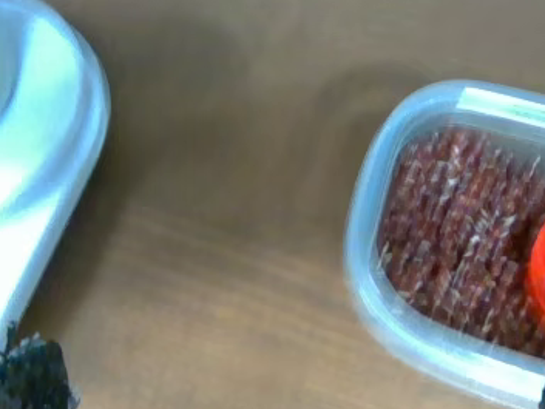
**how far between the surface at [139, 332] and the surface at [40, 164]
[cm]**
9.3

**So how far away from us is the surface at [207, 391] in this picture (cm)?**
23.7

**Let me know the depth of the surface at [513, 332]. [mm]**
196

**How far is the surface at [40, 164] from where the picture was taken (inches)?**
9.7

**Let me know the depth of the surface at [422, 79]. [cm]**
30.1

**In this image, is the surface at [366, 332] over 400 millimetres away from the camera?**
No

